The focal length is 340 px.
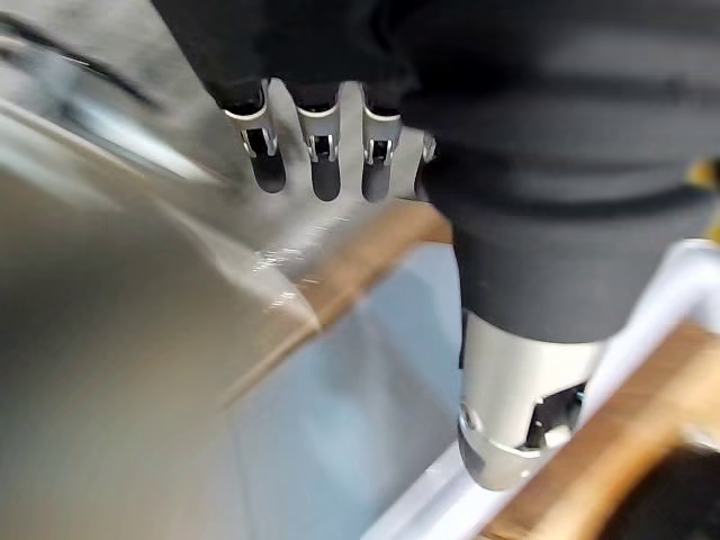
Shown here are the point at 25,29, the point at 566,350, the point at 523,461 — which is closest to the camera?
the point at 566,350

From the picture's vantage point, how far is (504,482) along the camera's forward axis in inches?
5.77

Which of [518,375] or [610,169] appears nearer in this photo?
[610,169]

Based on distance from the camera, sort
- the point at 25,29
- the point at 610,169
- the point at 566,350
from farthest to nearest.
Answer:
the point at 25,29 → the point at 566,350 → the point at 610,169

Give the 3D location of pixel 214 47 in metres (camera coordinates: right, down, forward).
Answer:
(-0.039, -0.058, 0.086)

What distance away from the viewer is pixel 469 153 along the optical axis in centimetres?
6.4

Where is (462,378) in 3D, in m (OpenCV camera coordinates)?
(0.031, 0.033, 0.111)

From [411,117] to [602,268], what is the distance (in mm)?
47

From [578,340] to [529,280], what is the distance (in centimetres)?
2.0

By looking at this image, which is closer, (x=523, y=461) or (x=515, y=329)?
(x=515, y=329)

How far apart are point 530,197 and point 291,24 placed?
6.0cm

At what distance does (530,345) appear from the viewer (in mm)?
80

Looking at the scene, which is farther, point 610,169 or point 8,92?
point 8,92

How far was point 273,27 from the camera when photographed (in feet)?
0.244

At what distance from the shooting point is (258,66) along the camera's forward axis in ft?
0.293

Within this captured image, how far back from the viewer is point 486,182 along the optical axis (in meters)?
0.065

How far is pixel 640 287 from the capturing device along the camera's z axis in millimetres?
70

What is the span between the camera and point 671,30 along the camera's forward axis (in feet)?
0.138

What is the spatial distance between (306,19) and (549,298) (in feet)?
0.249

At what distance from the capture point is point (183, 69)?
0.410 meters

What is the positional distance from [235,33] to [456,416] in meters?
0.308

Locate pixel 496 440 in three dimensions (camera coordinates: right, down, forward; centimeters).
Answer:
(4.2, 5.3, 11.3)
